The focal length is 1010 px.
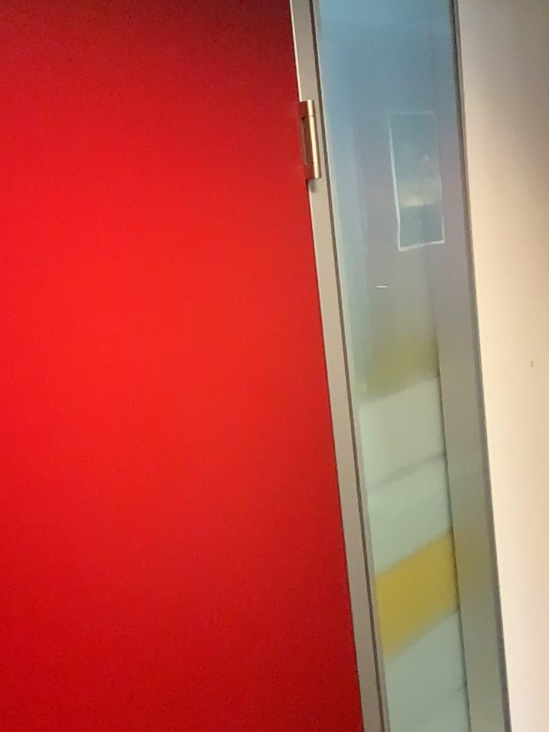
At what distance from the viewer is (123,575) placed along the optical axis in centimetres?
133

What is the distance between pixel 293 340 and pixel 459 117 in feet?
2.27

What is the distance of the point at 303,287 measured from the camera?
5.32 feet

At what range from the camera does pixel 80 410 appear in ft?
4.16

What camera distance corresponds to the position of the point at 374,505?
1964 mm

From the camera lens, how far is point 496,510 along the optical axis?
2.15 meters

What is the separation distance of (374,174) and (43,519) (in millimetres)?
1096

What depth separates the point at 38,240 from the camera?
3.97 feet

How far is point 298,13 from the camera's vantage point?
1.58 metres

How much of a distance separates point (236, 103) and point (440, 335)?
0.76 m

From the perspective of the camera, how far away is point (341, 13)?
1.84 m

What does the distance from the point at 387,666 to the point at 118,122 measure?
4.07ft

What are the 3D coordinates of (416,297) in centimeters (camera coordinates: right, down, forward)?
(29, -14, 204)

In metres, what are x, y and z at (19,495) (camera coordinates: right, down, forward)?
(-0.30, 0.15, 1.20)

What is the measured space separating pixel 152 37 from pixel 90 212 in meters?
0.26

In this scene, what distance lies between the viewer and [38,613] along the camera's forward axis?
1224 mm

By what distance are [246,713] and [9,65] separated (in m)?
0.98

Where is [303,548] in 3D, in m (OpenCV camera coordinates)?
(0.05, 0.30, 1.64)
